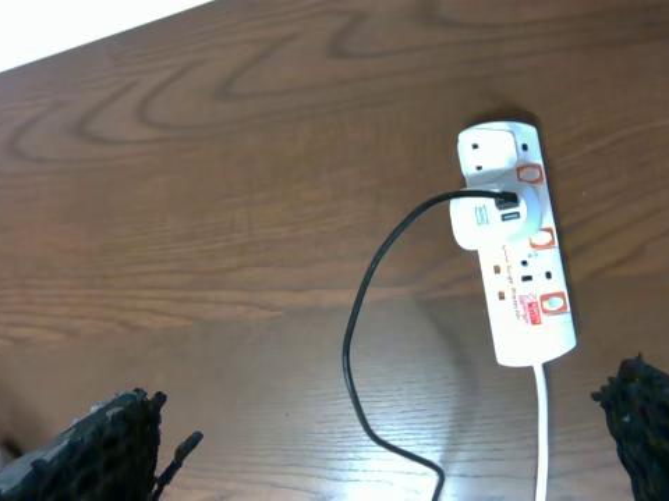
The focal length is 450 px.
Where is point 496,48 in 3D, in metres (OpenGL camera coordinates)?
(0.150, 0.187, -0.404)

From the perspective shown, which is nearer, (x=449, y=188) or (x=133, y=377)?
(x=449, y=188)

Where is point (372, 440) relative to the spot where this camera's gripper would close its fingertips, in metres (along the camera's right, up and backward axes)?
(0.031, -0.148, -0.336)

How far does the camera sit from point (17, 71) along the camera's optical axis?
1.985 ft

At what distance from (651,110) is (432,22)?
210mm

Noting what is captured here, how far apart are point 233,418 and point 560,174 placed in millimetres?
401

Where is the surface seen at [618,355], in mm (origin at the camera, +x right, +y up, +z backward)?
(239, -89, -362)

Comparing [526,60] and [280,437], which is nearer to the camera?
[526,60]

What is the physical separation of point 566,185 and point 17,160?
0.645 meters

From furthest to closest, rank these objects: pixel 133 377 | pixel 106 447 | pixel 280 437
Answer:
pixel 133 377, pixel 280 437, pixel 106 447

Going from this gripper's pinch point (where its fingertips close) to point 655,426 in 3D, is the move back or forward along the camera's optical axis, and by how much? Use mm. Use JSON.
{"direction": "back", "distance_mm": 20}

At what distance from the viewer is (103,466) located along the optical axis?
8.0 cm

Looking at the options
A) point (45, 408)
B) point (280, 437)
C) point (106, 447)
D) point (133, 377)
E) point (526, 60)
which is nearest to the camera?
point (106, 447)

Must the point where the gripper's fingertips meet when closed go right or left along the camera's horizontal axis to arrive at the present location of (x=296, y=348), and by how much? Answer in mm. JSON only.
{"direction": "left", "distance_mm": 44}

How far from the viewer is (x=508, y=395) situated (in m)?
0.390

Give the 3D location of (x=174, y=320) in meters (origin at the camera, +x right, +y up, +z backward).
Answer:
(-0.174, -0.077, -0.510)

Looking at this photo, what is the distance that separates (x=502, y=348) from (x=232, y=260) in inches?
11.21

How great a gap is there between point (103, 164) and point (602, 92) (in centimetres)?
53.6

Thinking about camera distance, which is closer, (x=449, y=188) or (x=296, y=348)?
(x=449, y=188)

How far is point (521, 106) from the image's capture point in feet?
1.295

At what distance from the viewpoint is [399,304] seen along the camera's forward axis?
1.398 ft

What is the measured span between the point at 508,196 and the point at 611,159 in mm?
115

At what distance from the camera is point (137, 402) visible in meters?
0.091

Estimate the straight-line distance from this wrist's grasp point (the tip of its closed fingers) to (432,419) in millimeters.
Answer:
351

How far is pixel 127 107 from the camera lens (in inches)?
21.39

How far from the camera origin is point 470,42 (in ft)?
1.353

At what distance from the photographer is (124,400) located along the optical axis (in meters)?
0.089
